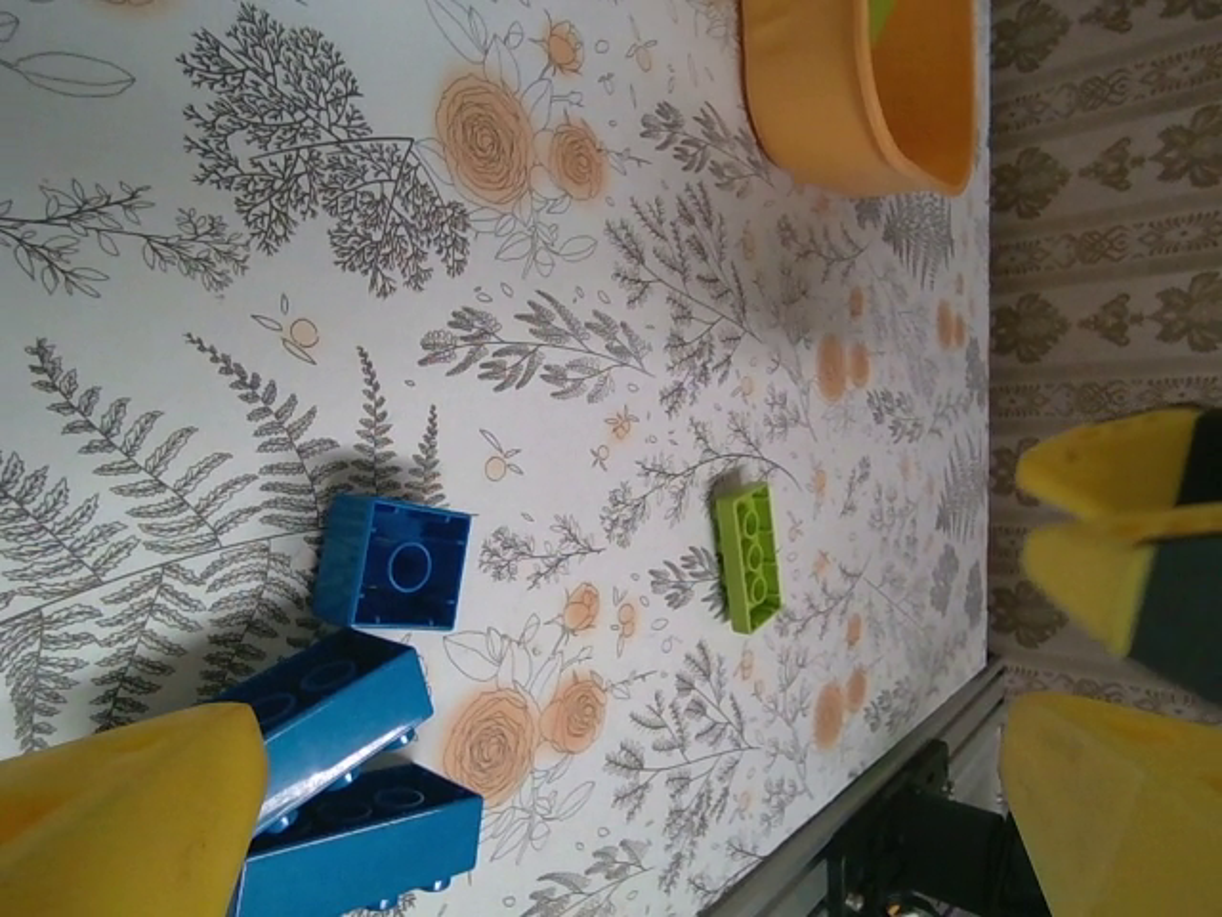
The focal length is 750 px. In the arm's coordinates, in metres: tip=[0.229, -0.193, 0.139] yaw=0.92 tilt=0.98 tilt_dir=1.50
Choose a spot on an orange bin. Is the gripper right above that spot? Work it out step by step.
Orange bin: pixel (860, 115)
Spot straight below the gripper: (213, 620)
Error right in the picture ~ 0.232 m
Error up in the picture ~ 0.183 m
Picture right, in the arm's axes = (cos(yaw), sin(yaw)) = (cos(0.92), sin(0.92)) = (0.606, 0.796)
Picture up, in the arm's axes = (-sin(yaw), cos(yaw)) = (-0.796, 0.606)
Move = error right * picture right + error up * picture up = 0.232 * (0.606, 0.796) + 0.183 * (-0.796, 0.606) = (-0.005, 0.296) m
Goal = tip + move = (0.229, -0.193) + (-0.005, 0.296) = (0.224, 0.103) m
Distance to move = sqrt((-0.005)**2 + 0.296**2) = 0.296 m
Lined up (within 0.02 m)? 0.296 >= 0.02, so no
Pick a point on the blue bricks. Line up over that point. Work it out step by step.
Blue bricks: pixel (354, 700)
Spot straight below the gripper: (213, 620)
Error right in the picture ~ 0.018 m
Error up in the picture ~ -0.018 m
Picture right, in the arm's axes = (cos(yaw), sin(yaw)) = (cos(0.92), sin(0.92)) = (0.606, 0.796)
Picture up, in the arm's axes = (-sin(yaw), cos(yaw)) = (-0.796, 0.606)
Move = error right * picture right + error up * picture up = 0.018 * (0.606, 0.796) + (-0.018) * (-0.796, 0.606) = (0.025, 0.003) m
Goal = tip + move = (0.229, -0.193) + (0.025, 0.003) = (0.254, -0.190) m
Distance to move = sqrt(0.025**2 + 0.003**2) = 0.025 m
Lined up before the move (within 0.02 m)? 0.025 >= 0.02, so no
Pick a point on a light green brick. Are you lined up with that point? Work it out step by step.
Light green brick: pixel (747, 554)
Spot straight below the gripper: (213, 620)
Error right in the picture ~ 0.223 m
Error up in the picture ~ -0.005 m, ignoring height (the point only appears above the landing spot because of the viewpoint)
Picture right, in the arm's axes = (cos(yaw), sin(yaw)) = (cos(0.92), sin(0.92)) = (0.606, 0.796)
Picture up, in the arm's axes = (-sin(yaw), cos(yaw)) = (-0.796, 0.606)
Move = error right * picture right + error up * picture up = 0.223 * (0.606, 0.796) + (-0.005) * (-0.796, 0.606) = (0.139, 0.174) m
Goal = tip + move = (0.229, -0.193) + (0.139, 0.174) = (0.368, -0.019) m
Distance to move = sqrt(0.139**2 + 0.174**2) = 0.223 m
Lined up (within 0.02 m)? 0.223 >= 0.02, so no
